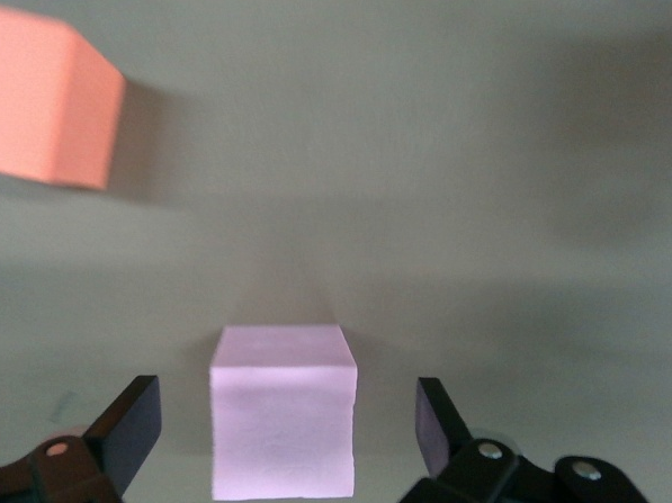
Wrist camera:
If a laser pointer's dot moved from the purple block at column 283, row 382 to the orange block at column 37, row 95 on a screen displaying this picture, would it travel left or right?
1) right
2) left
2
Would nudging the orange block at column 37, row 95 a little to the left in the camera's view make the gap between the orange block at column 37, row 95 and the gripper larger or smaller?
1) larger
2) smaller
1
